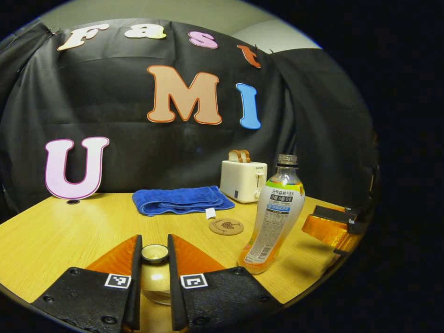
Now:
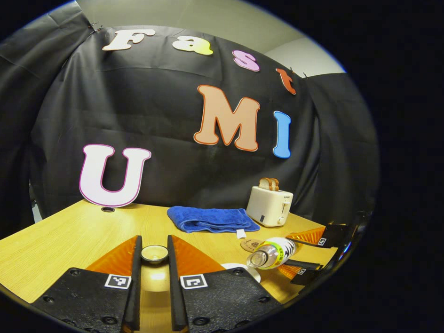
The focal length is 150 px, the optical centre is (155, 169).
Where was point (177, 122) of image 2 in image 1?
[131, 106]
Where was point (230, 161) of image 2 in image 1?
[193, 137]
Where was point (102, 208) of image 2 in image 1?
[68, 201]
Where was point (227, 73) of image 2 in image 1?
[182, 52]
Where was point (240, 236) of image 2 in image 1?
[209, 216]
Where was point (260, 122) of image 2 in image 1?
[221, 95]
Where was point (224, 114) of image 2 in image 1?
[178, 91]
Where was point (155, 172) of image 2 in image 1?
[116, 158]
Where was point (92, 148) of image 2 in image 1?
[53, 144]
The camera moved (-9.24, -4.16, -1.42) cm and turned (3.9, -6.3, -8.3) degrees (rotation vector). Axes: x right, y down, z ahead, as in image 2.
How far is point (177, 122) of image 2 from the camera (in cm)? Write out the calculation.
Match in image 1: (131, 106)
Lens distortion: too large to triangulate
Depth by eye ≈ 61.1 cm
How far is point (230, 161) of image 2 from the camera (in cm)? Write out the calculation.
Match in image 1: (193, 137)
Lens distortion: too large to triangulate
Depth by eye ≈ 61.4 cm
